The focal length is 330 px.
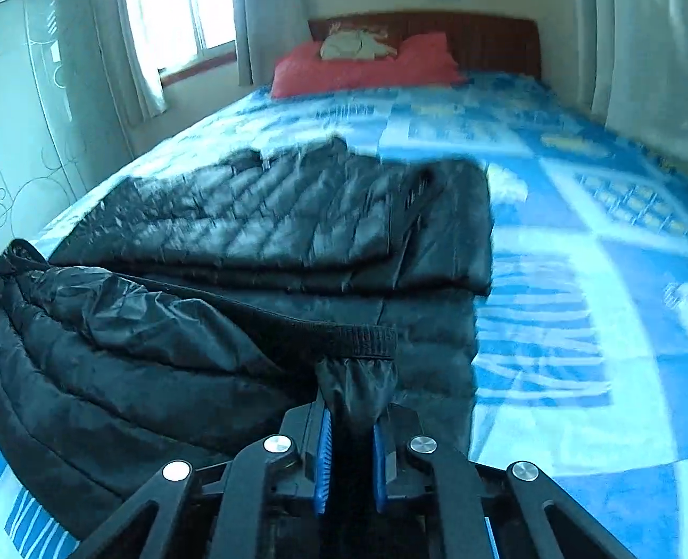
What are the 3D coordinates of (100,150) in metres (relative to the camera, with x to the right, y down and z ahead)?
(-1.796, -0.982, 1.788)

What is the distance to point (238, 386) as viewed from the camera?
0.498 feet

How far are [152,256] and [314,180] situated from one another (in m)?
0.180

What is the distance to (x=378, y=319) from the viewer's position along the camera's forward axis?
0.198 meters

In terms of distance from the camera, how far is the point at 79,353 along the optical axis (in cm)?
18.6

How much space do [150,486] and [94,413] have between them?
0.505 feet

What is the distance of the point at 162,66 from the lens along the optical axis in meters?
1.728

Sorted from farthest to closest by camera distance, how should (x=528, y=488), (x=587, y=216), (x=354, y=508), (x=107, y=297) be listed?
1. (x=587, y=216)
2. (x=107, y=297)
3. (x=354, y=508)
4. (x=528, y=488)

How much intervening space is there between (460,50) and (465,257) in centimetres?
156.8

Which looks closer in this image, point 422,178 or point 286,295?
point 286,295

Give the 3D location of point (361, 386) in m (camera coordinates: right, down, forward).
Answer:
(0.006, 0.035, 0.105)

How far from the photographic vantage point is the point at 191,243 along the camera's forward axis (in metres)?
0.273

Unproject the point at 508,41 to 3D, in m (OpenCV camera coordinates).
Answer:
(0.776, -1.172, 1.122)

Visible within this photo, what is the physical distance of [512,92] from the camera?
3.105ft

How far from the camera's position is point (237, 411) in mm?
144

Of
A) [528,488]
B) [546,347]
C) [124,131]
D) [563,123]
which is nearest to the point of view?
[528,488]

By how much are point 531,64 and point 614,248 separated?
4.983ft

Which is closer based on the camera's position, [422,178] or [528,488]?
[528,488]

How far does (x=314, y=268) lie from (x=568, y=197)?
0.311 m

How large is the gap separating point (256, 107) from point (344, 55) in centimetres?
43.5

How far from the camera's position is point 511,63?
1.182 meters

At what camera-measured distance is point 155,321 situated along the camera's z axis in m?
0.183

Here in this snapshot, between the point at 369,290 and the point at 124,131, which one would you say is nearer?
the point at 369,290
